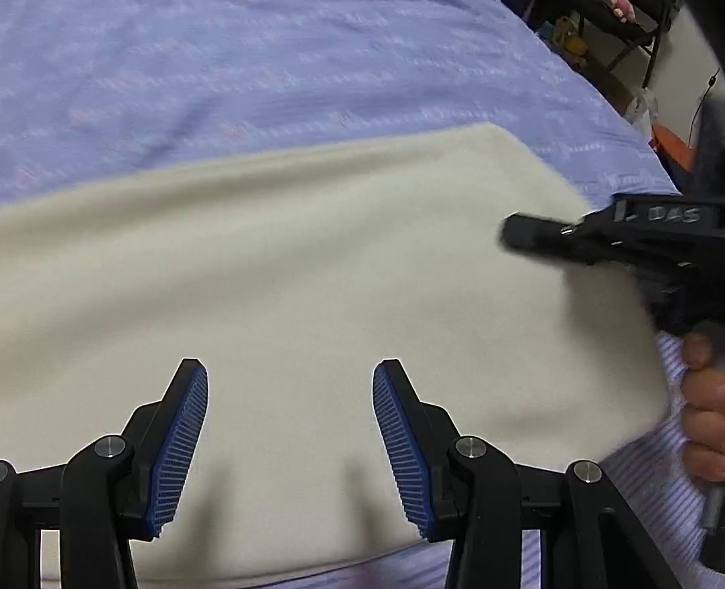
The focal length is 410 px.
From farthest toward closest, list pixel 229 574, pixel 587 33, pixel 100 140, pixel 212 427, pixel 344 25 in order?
pixel 587 33 > pixel 344 25 > pixel 100 140 > pixel 212 427 > pixel 229 574

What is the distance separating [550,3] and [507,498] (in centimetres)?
223.2

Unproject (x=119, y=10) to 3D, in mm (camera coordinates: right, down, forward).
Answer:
(-295, -365, 366)

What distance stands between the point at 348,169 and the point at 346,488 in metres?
0.197

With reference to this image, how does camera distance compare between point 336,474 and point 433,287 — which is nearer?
point 336,474

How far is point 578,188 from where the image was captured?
33.0cm

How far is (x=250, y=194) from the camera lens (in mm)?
246

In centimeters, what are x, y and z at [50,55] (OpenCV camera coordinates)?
(-33.4, -26.5, 30.1)

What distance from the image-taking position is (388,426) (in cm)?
11.0

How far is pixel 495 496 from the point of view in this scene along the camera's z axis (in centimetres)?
6.9

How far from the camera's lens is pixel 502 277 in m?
0.264

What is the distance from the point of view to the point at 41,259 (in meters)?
0.194

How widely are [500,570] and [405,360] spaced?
0.159 m

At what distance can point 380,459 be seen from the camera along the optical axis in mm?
186

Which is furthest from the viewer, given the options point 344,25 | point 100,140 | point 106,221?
point 344,25

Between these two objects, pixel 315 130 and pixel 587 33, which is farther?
pixel 587 33

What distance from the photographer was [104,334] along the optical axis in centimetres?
18.6

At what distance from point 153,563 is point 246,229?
18.8 centimetres

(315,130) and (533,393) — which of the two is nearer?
(533,393)

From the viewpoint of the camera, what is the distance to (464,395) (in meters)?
0.210

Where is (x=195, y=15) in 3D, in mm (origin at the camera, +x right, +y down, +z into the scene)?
(-180, -323, 369)

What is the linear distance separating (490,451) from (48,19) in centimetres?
65.7

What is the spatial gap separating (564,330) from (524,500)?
193 mm
